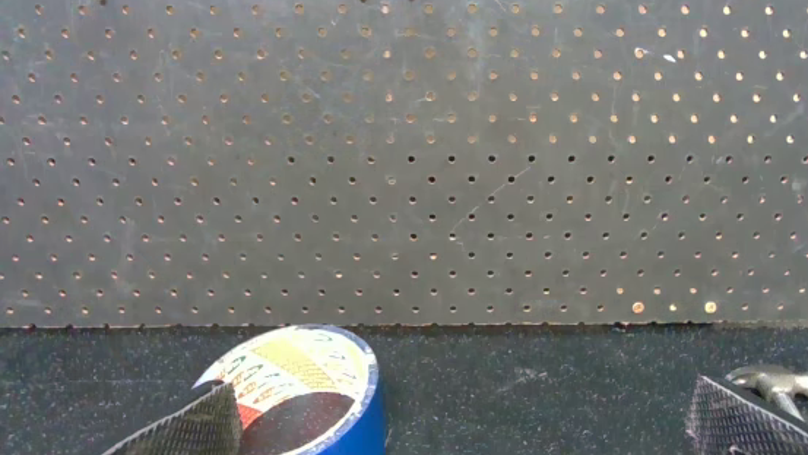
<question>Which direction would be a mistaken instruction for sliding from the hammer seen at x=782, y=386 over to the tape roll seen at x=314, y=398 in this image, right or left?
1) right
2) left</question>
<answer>1</answer>
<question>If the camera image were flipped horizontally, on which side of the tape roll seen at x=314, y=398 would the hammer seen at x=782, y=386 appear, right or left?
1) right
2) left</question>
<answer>2</answer>
